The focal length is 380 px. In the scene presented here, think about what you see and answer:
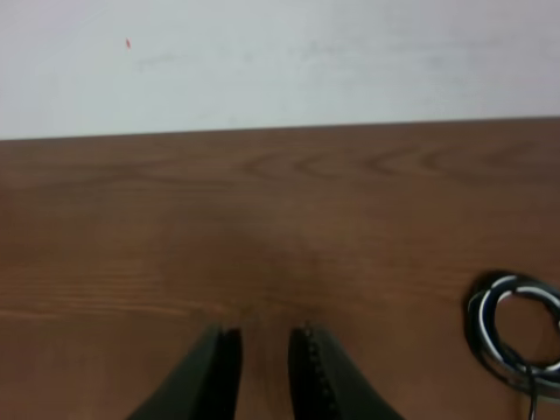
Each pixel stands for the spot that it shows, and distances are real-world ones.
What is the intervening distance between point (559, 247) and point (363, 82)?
36.4 cm

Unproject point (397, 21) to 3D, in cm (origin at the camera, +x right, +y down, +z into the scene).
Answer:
(16.8, -27.1, 54.9)

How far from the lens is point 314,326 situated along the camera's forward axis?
444 millimetres

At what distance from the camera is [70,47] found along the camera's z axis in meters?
0.555

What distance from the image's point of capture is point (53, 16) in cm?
52.1

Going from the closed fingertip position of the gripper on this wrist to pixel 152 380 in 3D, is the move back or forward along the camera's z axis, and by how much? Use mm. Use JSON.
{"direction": "forward", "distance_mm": 311}

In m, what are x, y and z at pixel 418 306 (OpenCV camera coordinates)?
(0.165, 0.115, 0.458)

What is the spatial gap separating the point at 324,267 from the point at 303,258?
3.0cm

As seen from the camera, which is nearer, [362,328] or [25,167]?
[362,328]

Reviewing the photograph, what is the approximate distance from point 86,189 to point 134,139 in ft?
0.428

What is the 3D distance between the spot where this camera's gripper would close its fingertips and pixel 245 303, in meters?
0.379

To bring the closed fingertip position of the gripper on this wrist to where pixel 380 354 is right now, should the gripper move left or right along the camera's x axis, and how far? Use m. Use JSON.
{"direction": "right", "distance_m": 0.116}

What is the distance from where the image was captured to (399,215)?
547 millimetres

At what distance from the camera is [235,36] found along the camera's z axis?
555 millimetres

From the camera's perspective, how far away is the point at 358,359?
41.9 cm

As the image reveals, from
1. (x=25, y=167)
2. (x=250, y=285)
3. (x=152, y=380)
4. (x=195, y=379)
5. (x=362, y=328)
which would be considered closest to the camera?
(x=195, y=379)

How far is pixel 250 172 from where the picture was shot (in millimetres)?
610

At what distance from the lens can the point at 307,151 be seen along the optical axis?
638mm

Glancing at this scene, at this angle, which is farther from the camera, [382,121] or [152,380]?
[382,121]

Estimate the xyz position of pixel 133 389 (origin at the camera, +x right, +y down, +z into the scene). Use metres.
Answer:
(-0.159, 0.194, 0.401)

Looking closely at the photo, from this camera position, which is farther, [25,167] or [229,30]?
[25,167]

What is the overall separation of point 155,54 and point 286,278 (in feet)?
1.275

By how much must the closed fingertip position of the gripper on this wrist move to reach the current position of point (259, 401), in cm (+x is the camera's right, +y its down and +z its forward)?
(-1.7, 16.6, 29.7)

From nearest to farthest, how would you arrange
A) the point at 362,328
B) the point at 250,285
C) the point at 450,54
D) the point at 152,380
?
1. the point at 152,380
2. the point at 362,328
3. the point at 250,285
4. the point at 450,54

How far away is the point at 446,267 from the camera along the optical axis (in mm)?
491

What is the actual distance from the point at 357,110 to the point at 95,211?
0.460m

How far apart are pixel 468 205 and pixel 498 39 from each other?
0.257 m
